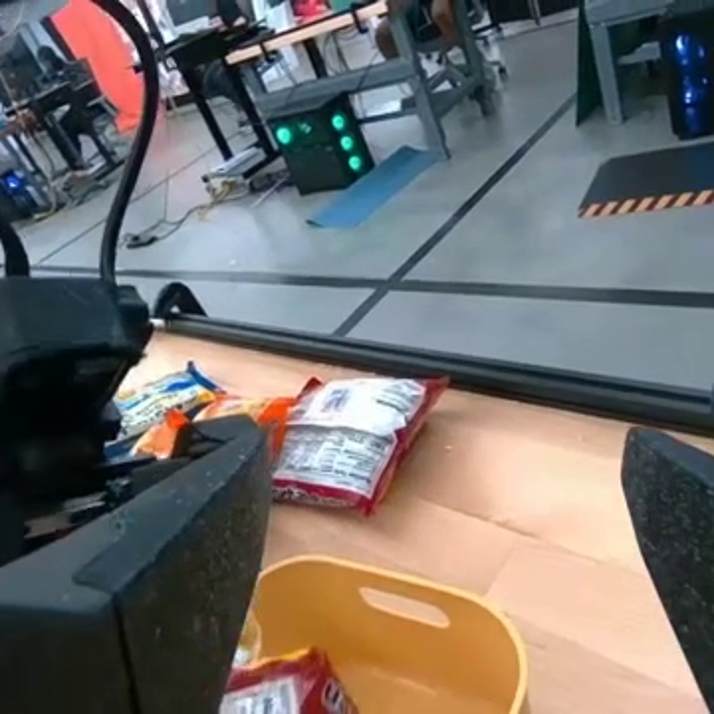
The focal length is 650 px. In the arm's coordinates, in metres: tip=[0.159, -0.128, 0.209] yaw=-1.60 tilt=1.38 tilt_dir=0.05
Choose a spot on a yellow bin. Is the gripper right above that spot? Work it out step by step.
Yellow bin: pixel (425, 651)
Spot straight below the gripper: below the image
Error right in the image: about -0.061 m
Error up in the image: about 0.081 m
Image right, in the arm's axes = (cos(yaw), sin(yaw)) = (cos(-1.60), sin(-1.60)) = (-0.029, -1.000)
Image up, in the arm's axes = (-sin(yaw), cos(yaw)) = (1.000, -0.029)
Move = error right * image right + error up * image up = -0.061 * (-0.029, -1.000) + 0.081 * (1.000, -0.029) = (0.083, 0.059) m
New position = tip + move = (0.159, -0.128) + (0.083, 0.059) = (0.242, -0.069) m
Distance to move = sqrt(0.083^2 + 0.059^2) = 0.102 m
Lined up (within 0.02 m)? 0.102 >= 0.02, so no
